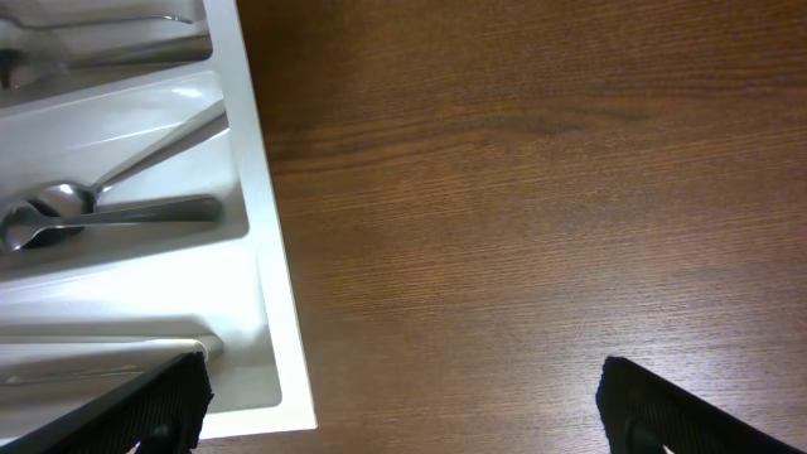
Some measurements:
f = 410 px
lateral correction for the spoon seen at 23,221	left
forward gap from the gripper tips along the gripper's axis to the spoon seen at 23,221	19.6 centimetres
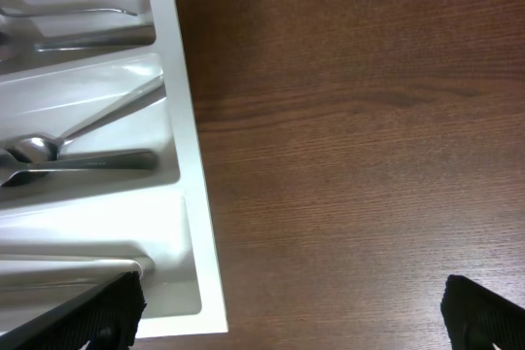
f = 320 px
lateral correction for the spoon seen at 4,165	left
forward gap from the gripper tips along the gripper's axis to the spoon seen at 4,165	19.9 centimetres
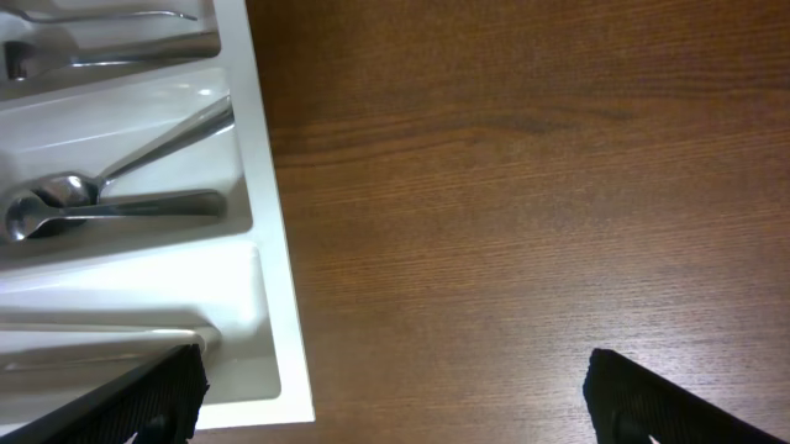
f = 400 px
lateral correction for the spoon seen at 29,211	left
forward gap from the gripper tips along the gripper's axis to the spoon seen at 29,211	20.0 centimetres
